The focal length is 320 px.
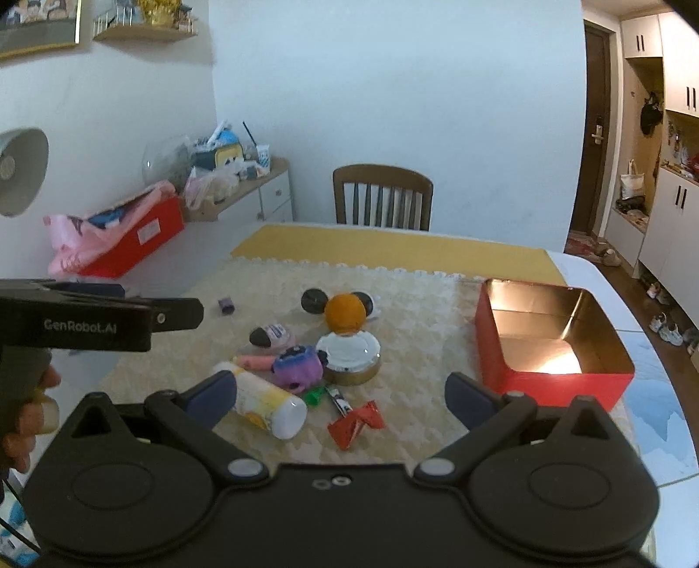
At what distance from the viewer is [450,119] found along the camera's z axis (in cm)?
108.5

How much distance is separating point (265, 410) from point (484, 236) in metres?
1.302

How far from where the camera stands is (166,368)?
38.3 centimetres

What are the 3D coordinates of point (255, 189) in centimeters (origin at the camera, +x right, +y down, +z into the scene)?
(-30.3, -38.4, 107.0)

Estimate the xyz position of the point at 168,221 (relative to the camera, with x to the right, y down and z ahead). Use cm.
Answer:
(-45.3, -20.2, 74.9)

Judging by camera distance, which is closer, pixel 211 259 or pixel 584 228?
pixel 211 259

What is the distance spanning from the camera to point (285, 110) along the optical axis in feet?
3.941

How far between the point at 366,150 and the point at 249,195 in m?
0.526

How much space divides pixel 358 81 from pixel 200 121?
2.226 ft

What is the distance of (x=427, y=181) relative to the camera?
1078 millimetres

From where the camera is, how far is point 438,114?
1087 millimetres

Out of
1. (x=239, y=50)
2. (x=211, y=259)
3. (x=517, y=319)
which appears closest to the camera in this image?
(x=517, y=319)

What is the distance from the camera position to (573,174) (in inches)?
41.32

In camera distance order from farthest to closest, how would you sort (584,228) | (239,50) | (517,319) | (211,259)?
(584,228) > (239,50) > (211,259) > (517,319)

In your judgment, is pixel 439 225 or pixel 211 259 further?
pixel 439 225

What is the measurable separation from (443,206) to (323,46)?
846 millimetres

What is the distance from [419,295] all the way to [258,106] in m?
1.196

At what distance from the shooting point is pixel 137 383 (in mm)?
356

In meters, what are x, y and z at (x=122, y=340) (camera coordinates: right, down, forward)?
(-0.090, 0.017, 0.111)

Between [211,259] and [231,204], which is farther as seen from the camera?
[231,204]

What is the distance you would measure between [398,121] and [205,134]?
81.8 centimetres

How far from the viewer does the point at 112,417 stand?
6.4 cm

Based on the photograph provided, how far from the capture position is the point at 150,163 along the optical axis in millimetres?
852
